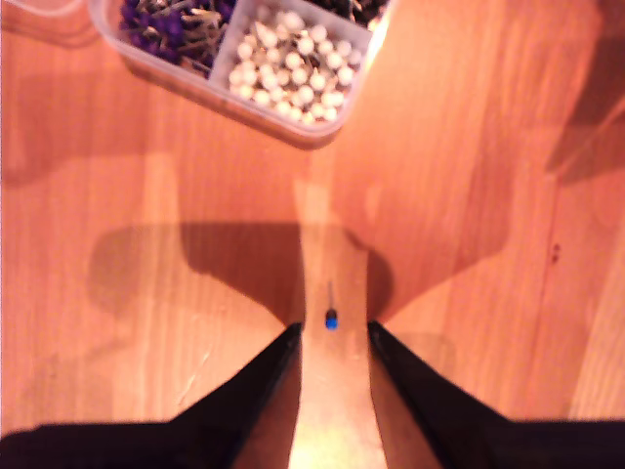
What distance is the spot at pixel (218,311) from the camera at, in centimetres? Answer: Close to 13.6 centimetres.
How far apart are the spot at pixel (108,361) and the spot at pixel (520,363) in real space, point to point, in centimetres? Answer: Around 13.0 centimetres.
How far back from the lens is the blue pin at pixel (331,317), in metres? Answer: That's 0.136 metres.
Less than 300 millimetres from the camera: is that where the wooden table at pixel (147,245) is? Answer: Yes
